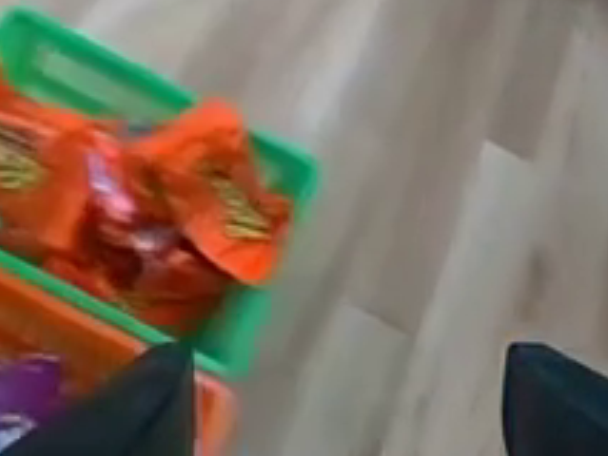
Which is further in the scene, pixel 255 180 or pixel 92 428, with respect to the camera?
pixel 255 180

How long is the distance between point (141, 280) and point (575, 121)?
12.43 inches

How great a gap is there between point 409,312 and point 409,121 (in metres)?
0.12

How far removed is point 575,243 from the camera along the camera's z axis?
0.52 metres

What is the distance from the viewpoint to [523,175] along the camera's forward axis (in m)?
0.53

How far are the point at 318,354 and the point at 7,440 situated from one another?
15.6 centimetres

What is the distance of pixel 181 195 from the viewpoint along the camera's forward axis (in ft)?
1.22

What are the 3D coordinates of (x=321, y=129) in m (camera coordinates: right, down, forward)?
(0.009, -0.052, 0.495)

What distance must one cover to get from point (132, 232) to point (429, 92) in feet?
0.78

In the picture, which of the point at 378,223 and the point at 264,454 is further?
the point at 378,223

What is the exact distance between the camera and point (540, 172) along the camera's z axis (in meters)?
0.54

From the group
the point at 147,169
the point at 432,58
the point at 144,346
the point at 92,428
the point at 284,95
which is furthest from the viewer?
the point at 432,58

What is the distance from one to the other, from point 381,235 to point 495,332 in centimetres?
7.5

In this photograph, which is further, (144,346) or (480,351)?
(480,351)

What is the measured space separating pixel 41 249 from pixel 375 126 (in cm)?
21.6

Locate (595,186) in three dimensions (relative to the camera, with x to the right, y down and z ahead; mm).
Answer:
(170, -24, 547)

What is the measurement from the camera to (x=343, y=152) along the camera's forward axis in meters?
0.49

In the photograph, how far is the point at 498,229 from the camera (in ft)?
1.65

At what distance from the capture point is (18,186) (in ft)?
1.15

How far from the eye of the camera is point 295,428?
40.3 cm

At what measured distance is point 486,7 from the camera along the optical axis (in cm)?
59.6

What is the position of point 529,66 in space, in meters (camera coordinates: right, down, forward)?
(0.140, -0.101, 0.581)

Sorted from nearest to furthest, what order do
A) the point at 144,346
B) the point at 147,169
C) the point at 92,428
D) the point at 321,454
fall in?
the point at 92,428 < the point at 144,346 < the point at 147,169 < the point at 321,454
